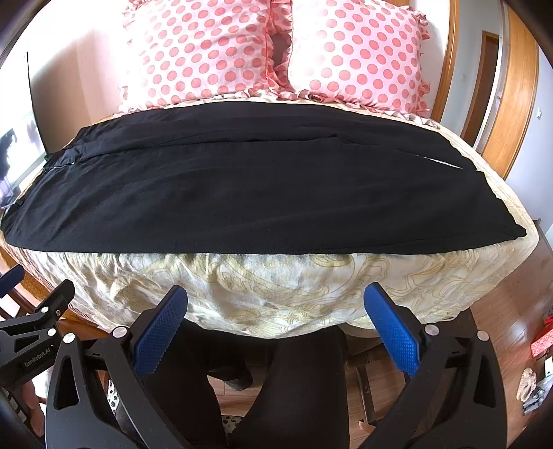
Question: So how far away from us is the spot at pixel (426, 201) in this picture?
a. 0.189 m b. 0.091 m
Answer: a. 0.189 m

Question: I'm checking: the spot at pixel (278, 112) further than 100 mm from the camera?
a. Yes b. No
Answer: a. Yes

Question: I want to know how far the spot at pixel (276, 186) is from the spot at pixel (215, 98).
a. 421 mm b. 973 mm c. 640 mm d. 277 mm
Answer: a. 421 mm

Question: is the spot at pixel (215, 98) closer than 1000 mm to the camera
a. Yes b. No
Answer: a. Yes

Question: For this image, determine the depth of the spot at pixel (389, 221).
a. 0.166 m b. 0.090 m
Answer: a. 0.166 m

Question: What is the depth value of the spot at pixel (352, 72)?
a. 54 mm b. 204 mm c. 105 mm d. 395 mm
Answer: d. 395 mm

